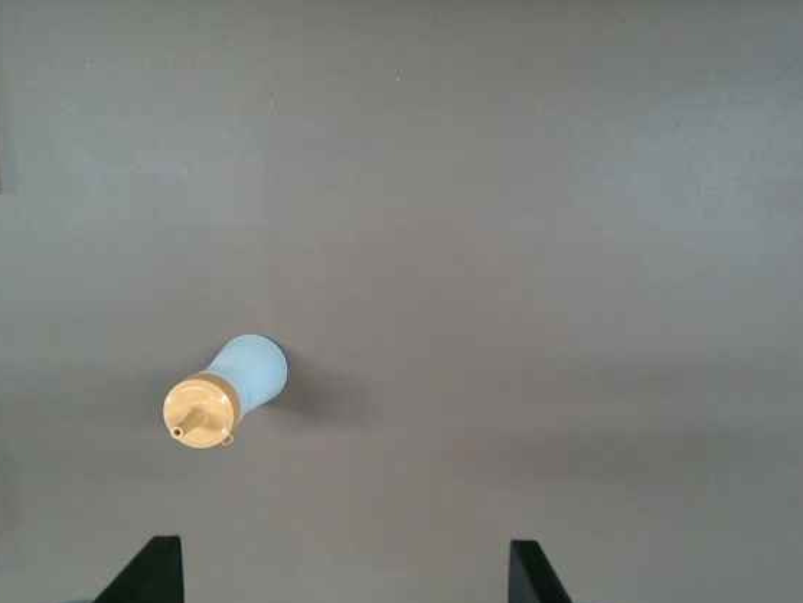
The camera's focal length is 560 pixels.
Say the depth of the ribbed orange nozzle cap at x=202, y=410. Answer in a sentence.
From the viewpoint of this photo, the ribbed orange nozzle cap at x=202, y=410 is 40.6 cm away.
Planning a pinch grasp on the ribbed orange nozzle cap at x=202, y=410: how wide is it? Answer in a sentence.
For the ribbed orange nozzle cap at x=202, y=410, the width is 5.4 cm.
